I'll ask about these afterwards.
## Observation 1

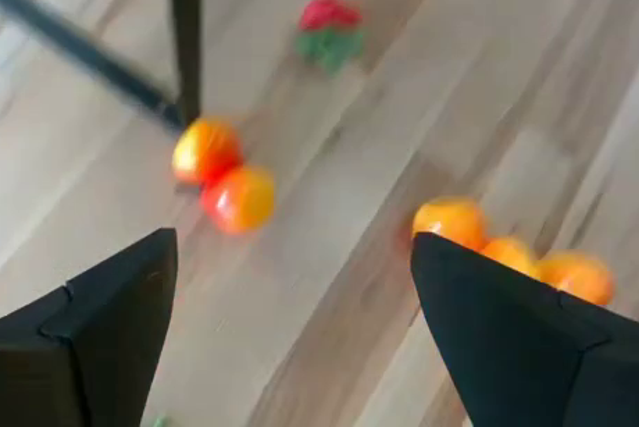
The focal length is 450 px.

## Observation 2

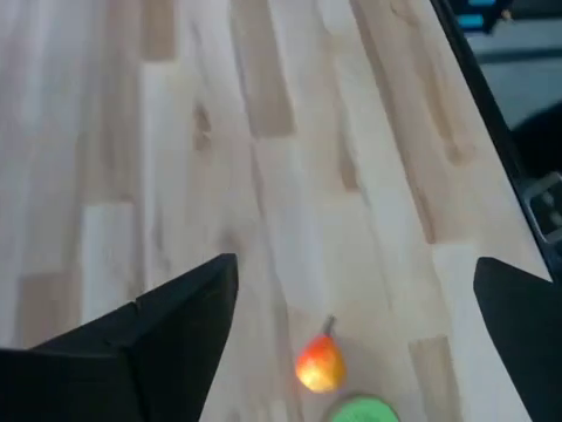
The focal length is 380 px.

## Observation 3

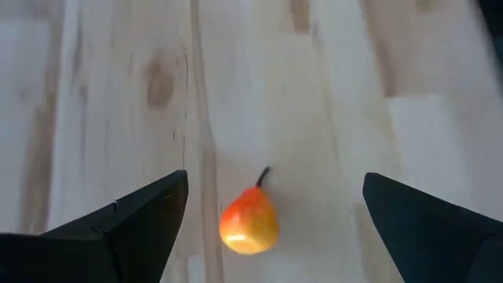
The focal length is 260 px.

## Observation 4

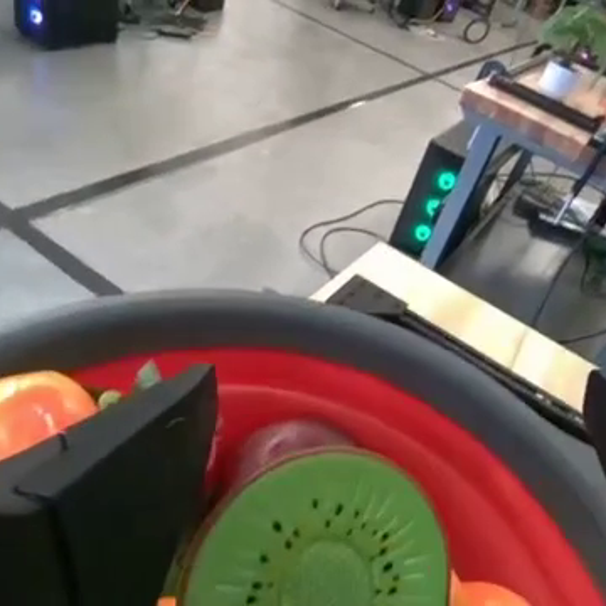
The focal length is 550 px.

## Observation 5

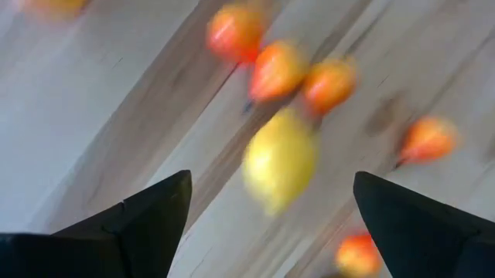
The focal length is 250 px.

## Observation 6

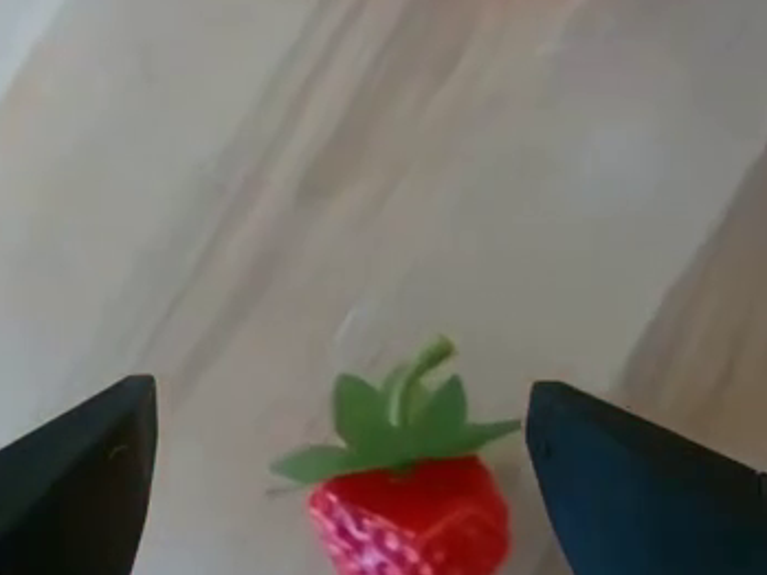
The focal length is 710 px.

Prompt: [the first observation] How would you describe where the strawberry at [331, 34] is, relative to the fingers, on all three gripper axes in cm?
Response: right 3.0; up 4.7; forward 15.1

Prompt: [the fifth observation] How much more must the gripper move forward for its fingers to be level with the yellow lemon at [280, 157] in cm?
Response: 3.6

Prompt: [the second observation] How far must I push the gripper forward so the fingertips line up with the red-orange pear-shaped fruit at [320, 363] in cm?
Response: 9.9

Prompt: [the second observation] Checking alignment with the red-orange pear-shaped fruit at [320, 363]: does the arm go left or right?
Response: left

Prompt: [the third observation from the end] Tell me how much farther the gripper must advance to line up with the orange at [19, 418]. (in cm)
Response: 0.8

